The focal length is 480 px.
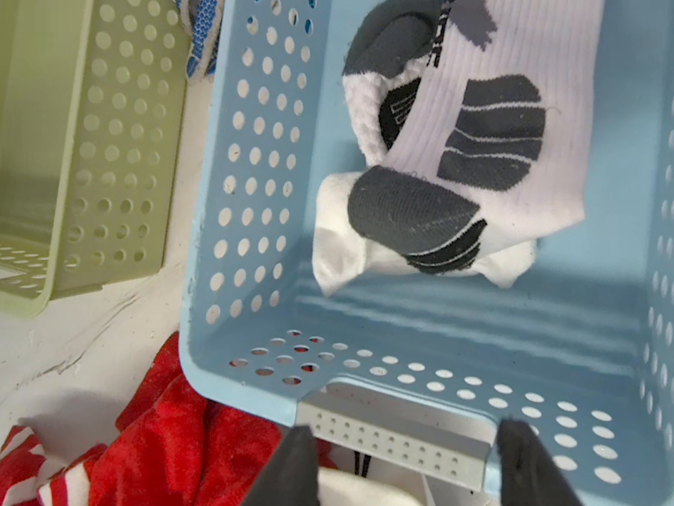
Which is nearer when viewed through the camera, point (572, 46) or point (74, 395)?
point (572, 46)

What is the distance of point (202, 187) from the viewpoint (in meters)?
0.233

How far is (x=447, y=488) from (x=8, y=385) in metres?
0.359

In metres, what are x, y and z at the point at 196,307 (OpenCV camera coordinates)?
(-0.064, 0.021, 0.244)

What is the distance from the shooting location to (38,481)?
13.86 inches

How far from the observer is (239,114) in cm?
24.0

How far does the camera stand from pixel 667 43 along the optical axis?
204 millimetres

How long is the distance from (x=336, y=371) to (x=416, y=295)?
6.1cm

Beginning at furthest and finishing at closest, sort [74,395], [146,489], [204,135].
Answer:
[74,395]
[204,135]
[146,489]

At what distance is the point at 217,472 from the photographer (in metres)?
0.252

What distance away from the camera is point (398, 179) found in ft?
0.643

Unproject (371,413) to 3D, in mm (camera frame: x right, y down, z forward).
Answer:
(16, 60, 210)

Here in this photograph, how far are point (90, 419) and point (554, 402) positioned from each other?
1.080 feet

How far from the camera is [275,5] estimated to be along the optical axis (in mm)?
246

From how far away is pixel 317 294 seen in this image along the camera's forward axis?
0.304 metres

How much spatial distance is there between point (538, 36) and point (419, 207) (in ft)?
0.341

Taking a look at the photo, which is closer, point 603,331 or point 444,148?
point 444,148

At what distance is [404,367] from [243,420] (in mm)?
83

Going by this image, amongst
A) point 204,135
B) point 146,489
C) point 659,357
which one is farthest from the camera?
point 204,135

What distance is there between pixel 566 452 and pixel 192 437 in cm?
17.4

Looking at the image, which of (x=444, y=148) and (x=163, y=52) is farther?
(x=163, y=52)

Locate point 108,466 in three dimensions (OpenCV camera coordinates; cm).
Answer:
(-11.6, 10.1, 29.0)

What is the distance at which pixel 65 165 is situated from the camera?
0.277 m
